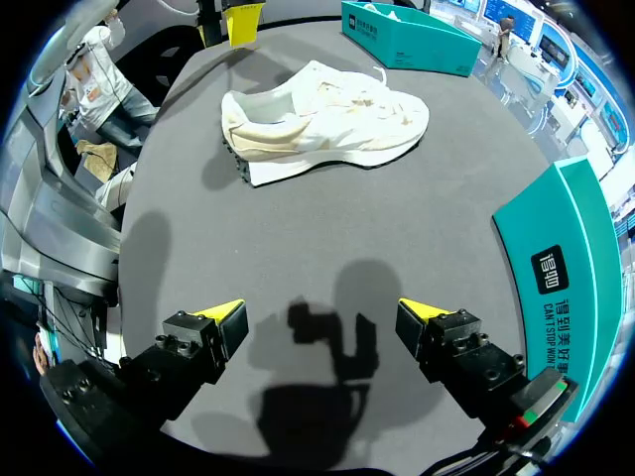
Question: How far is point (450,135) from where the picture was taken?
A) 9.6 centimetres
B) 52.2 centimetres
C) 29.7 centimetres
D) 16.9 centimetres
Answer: C) 29.7 centimetres

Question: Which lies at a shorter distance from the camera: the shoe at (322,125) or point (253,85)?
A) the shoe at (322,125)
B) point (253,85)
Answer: A) the shoe at (322,125)

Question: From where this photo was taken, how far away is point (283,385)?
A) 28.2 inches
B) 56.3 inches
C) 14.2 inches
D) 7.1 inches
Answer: D) 7.1 inches

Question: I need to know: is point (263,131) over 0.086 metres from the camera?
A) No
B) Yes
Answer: B) Yes

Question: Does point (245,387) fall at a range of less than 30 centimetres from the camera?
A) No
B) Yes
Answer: B) Yes

